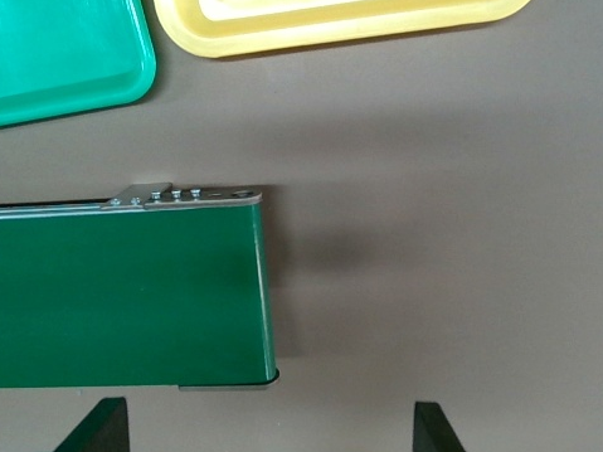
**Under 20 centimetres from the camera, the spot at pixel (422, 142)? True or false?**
False

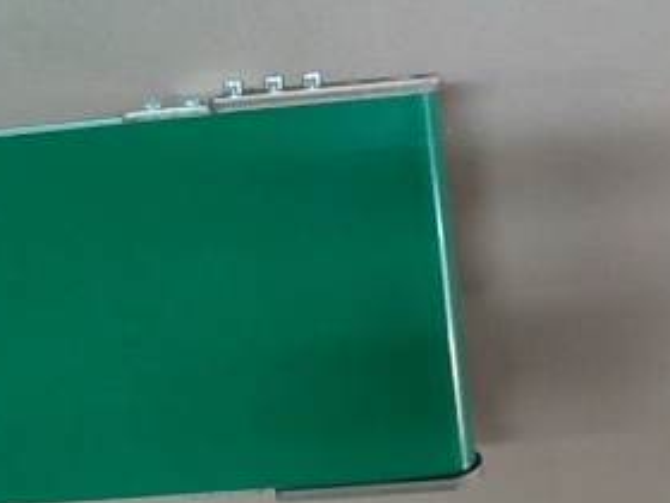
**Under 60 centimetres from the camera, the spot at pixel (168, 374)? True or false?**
True

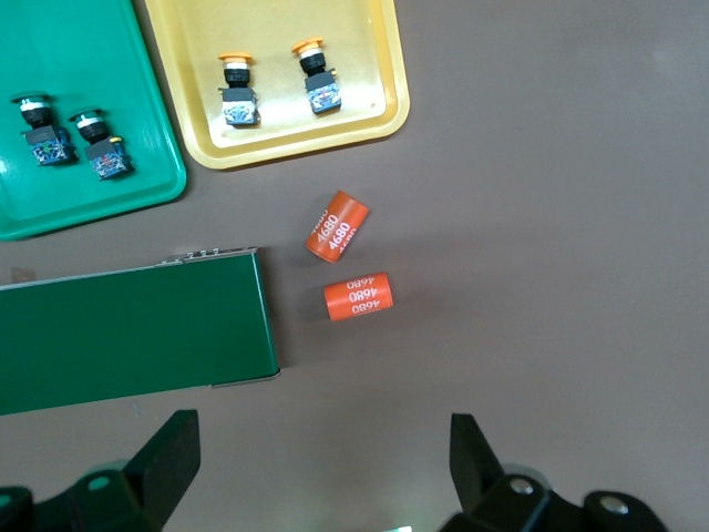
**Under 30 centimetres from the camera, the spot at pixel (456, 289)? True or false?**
False

